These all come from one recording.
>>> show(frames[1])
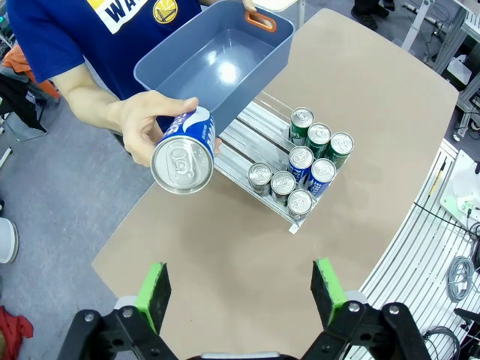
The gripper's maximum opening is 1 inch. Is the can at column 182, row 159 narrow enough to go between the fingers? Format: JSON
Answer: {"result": false}
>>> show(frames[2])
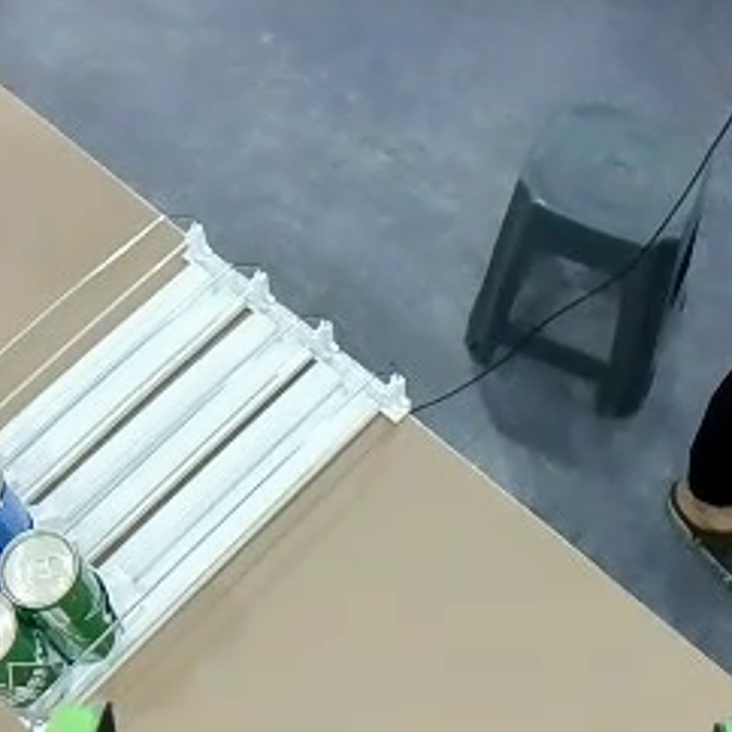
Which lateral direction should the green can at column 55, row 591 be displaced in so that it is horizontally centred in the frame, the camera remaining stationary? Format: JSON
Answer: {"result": "right"}
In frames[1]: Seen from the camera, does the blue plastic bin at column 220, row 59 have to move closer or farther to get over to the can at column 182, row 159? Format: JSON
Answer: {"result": "closer"}
